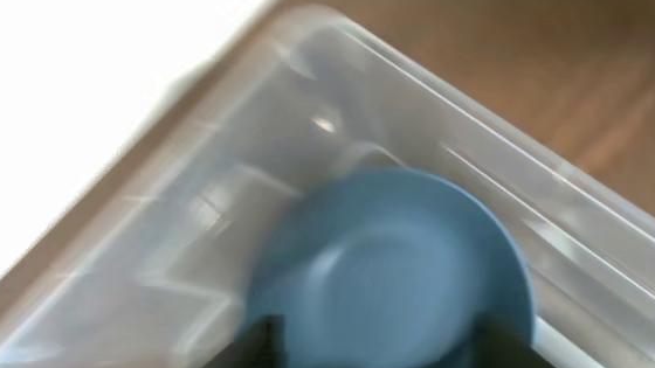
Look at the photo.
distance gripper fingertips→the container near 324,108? 0.179 metres
